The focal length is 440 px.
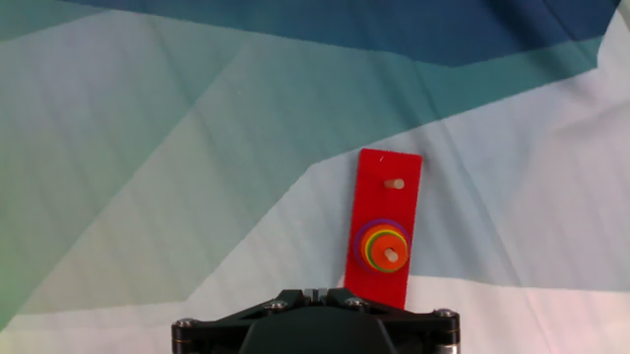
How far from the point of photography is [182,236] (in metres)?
0.431

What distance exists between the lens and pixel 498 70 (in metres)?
0.437

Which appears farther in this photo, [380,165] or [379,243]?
[380,165]

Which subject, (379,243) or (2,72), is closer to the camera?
(379,243)

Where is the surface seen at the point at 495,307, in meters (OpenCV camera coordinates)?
(0.174, 0.122, 0.439)

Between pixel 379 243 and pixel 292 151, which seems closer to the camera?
pixel 379 243

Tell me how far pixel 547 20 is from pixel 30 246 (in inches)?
21.55

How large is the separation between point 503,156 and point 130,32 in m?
0.381

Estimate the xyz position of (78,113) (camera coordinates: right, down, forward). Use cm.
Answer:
(-23.0, -6.7, 42.7)

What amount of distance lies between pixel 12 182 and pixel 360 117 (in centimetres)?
34.0

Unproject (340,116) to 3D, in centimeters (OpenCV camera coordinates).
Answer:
(2.1, -6.5, 43.4)

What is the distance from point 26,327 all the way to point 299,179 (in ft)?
0.983

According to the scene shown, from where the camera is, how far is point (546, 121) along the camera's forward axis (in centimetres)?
43.9

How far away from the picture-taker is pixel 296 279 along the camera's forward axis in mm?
435

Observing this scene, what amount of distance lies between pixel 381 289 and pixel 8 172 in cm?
37.4

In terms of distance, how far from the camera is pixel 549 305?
1.446 feet

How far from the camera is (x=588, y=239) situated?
44.1 centimetres

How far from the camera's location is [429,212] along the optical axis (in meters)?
0.437

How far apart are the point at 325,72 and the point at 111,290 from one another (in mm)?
295

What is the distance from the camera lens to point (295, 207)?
1.422 feet

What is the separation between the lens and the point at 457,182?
437mm
